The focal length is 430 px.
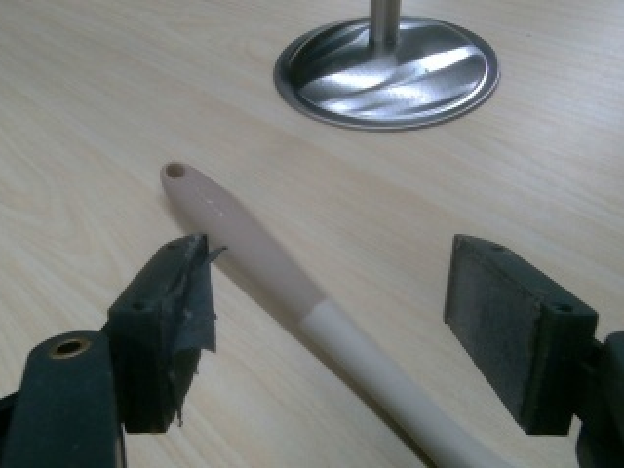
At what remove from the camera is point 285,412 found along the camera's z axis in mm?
149

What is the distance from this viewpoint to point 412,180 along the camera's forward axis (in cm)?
21.7

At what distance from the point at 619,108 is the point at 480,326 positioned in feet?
0.73

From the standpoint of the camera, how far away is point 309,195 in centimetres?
21.5

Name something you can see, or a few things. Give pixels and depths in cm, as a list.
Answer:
- utensil handle [268,258]: 18.6 cm

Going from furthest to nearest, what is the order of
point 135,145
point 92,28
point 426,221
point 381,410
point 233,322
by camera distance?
point 92,28 > point 135,145 > point 426,221 > point 233,322 > point 381,410

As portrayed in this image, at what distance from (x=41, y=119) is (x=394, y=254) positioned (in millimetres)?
254

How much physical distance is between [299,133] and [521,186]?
0.12 metres

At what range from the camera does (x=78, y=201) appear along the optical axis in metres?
0.22

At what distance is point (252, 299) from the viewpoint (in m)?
0.18

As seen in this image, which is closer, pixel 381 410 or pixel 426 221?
pixel 381 410

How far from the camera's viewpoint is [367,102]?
25.7cm

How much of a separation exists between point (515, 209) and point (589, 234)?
0.102 feet

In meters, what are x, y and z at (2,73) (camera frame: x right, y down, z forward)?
(-0.250, -0.130, 0.328)

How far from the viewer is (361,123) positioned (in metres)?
0.24

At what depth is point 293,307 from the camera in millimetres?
171

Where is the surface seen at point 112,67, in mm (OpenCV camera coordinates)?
(-154, -129, 318)

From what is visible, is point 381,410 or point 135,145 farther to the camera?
point 135,145
